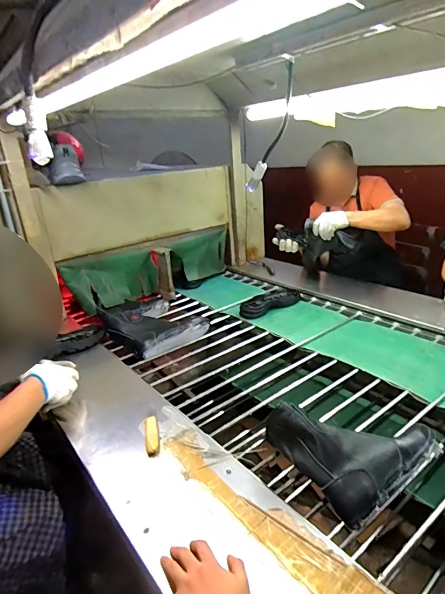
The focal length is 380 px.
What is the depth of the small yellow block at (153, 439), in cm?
83.6
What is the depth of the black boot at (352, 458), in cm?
74.3
